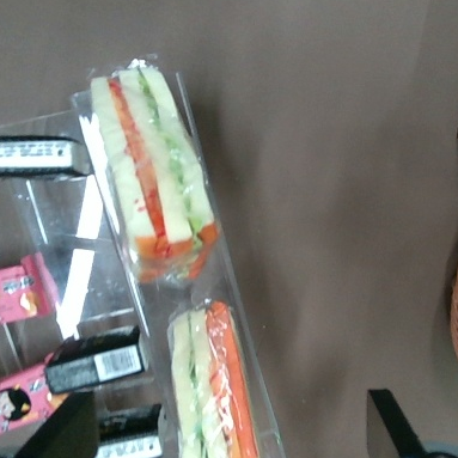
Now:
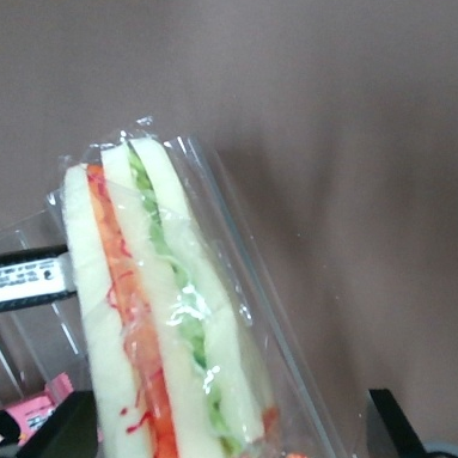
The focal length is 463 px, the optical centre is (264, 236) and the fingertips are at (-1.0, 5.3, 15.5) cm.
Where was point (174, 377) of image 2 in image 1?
[165, 190]
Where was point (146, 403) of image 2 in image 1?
[148, 201]
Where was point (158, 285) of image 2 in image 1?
[157, 146]
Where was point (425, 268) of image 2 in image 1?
[326, 218]
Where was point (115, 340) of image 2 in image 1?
[130, 169]
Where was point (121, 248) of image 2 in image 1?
[132, 126]
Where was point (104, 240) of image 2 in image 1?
[122, 120]
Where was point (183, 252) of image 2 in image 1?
[173, 133]
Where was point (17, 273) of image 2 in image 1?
[37, 148]
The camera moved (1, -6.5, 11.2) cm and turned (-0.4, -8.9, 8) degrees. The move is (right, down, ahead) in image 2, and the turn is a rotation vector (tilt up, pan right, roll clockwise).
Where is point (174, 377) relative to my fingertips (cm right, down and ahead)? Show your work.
Match in image 1: (165, 190)
Lens distortion: small
Without the rotation = (165, 190) rotated by (0.4, 8.9, -8) degrees = (233, 197)
Shift in y = 197 - 377 = -180 px
Pixels from centre = 197 - 236 = -39 px
Depth = (focal length × move down - pixels from centre × move ahead) / shift = (463 × (-6.5) - (-39) × 11.2) / (-180) = (-3009.5 - (-436.8)) / (-180) = -2572.7 / (-180) = 14.3 cm
Right of the camera = (x - centre x) × depth / focal length = (174 - 264) × 14.3 / 463 = -2.8 cm
Down from the camera = (y - centre y) × depth / focal length = (377 - 236) × 14.3 / 463 = 4.4 cm
From the fingertips = (right, down, depth) - fingertips = (-2.8, 4.4, 14.3) - (-1.0, 5.3, 15.5) = (-1.8, -0.9, -1.2) cm
Between the fingers? maybe
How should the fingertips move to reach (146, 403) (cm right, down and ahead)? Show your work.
Match in image 1: (148, 201)
Lens distortion: small
Without the rotation = (148, 201) rotated by (0.4, 8.9, -8) degrees = (218, 210)
Shift in y = 210 - 403 = -193 px
Pixels from centre = 210 - 236 = -26 px
Depth = (focal length × move down - pixels from centre × move ahead) / shift = (463 × (-6.5) - (-26) × 11.2) / (-193) = (-3009.5 - (-291.2)) / (-193) = -2718.3 / (-193) = 14.1 cm
Right of the camera = (x - centre x) × depth / focal length = (146 - 264) × 14.1 / 463 = -3.6 cm
Down from the camera = (y - centre y) × depth / focal length = (403 - 236) × 14.1 / 463 = 5.1 cm
From the fingertips = (right, down, depth) - fingertips = (-3.6, 5.1, 14.1) - (-1.0, 5.3, 15.5) = (-2.6, -0.2, -1.4) cm
Between the fingers? maybe
